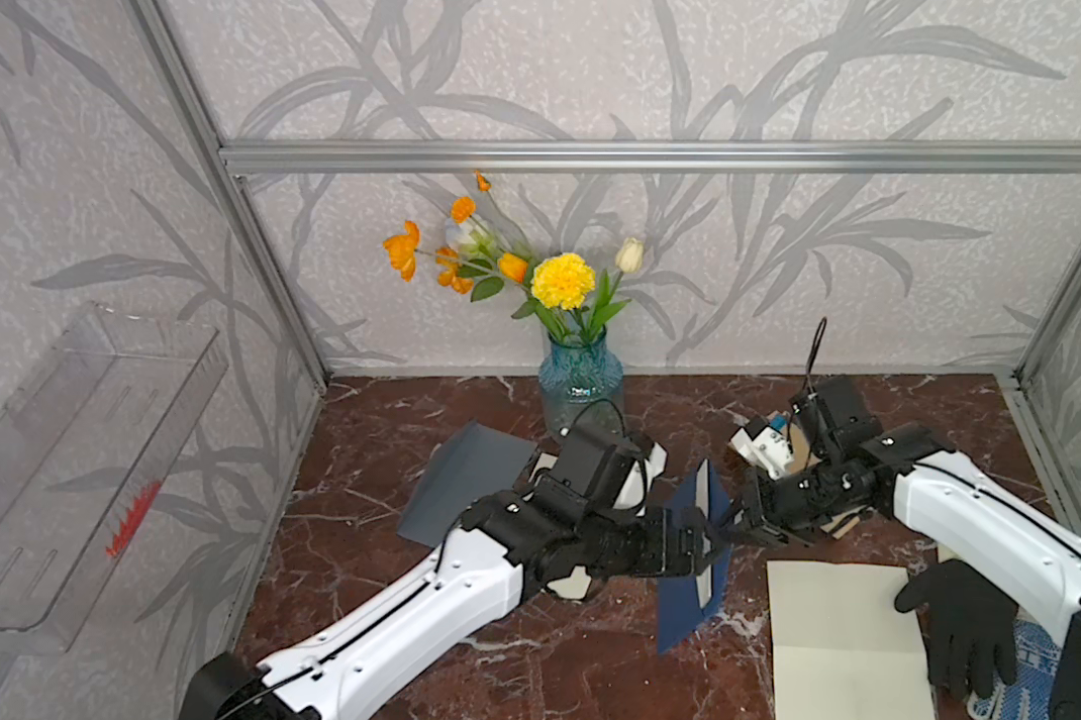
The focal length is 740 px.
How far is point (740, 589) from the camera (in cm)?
98.5
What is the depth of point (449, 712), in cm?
88.1
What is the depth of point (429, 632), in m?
0.495
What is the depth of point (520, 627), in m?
0.949
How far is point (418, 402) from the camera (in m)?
1.202
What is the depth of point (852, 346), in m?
1.248
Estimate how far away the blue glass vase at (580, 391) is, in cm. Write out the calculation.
Real size ≈ 12.0 cm
Endpoints: (538, 391), (622, 391)
Apparent size = 622 - 538 = 84 px
Depth = focal length · real size / apparent size = 740 · 12.0 / 84 = 105.7 cm
